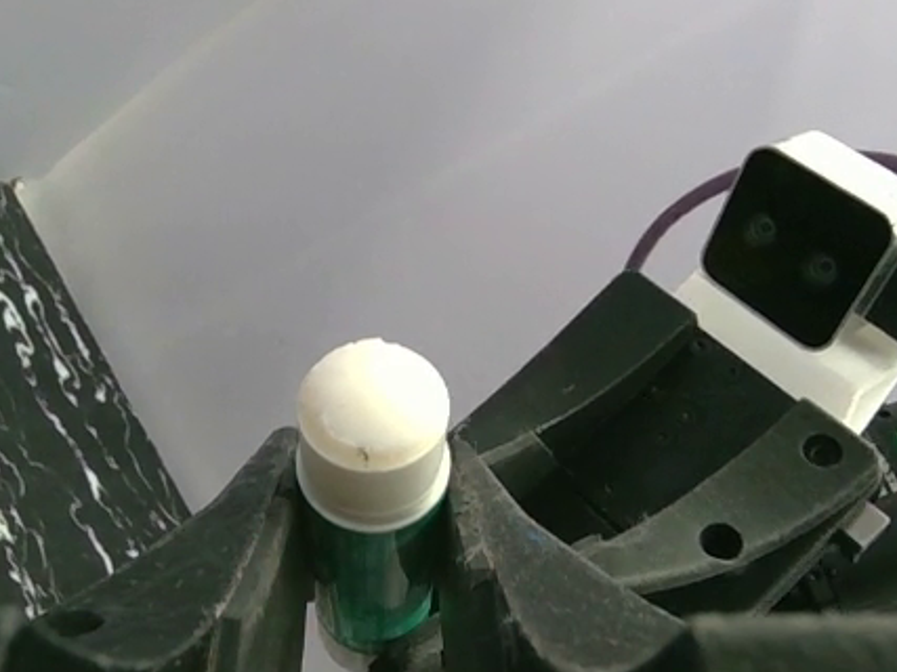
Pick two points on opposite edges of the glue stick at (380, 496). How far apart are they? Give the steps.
Physical span ≈ 1.7 cm
Edge pixels: (305, 496), (442, 496)
Span in the image = 442 − 305 = 137 px
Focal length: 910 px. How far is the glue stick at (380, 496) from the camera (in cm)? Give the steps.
Depth = focal length × physical span / span in the image = 910 × 1.7 / 137 = 11.3 cm
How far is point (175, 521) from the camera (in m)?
0.85
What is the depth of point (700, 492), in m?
0.19
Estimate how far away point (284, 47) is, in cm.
84.8
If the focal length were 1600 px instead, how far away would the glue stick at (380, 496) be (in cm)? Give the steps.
Depth = focal length × physical span / span in the image = 1600 × 1.7 / 137 = 19.9 cm
